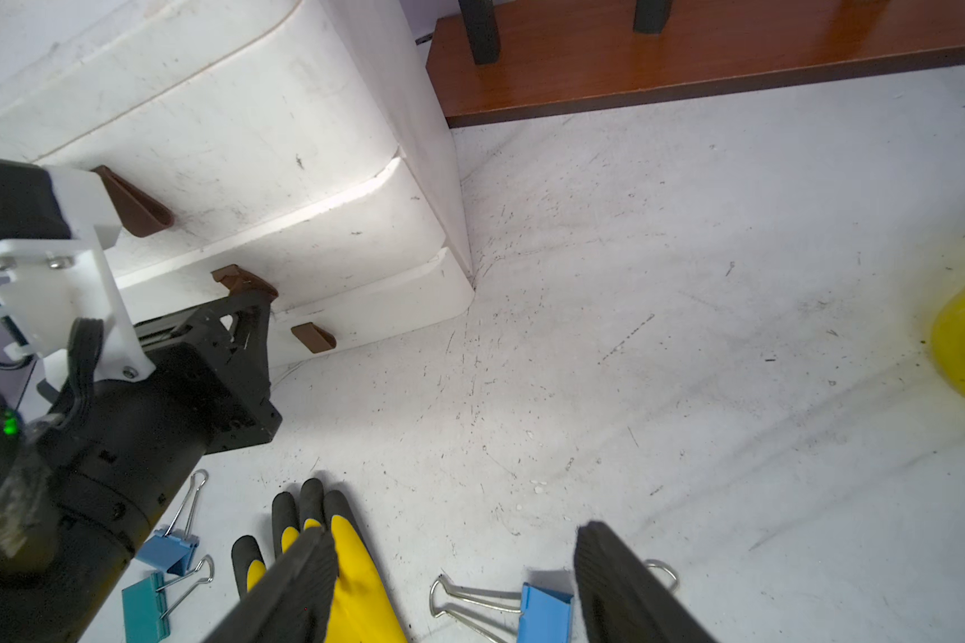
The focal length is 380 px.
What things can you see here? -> There are binder clips, a yellow and black glove, a white drawer unit with brown tabs, a reddish-brown wooden board, part of a yellow object, and parts of a robot.
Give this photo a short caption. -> Robot gripper over a scuffed white surface
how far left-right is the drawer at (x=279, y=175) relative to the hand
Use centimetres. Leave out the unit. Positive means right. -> -9.0
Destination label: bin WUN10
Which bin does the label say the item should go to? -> Bin WUN10
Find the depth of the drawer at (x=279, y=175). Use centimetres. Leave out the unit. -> 19.6
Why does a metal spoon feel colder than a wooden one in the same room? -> Metal conducts heat away from your hand faster than wood does.
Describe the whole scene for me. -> A camera looks down on a pale, scuffed surface, with dark gripper fingers at the bottom edge and a black and white robot part on the left. A white unit with brown pull tabs stands at the upper left, next to a reddish-brown wooden board along the top. Small office clips and a glove lie near the bottom, and something yellow peeks in at the right.
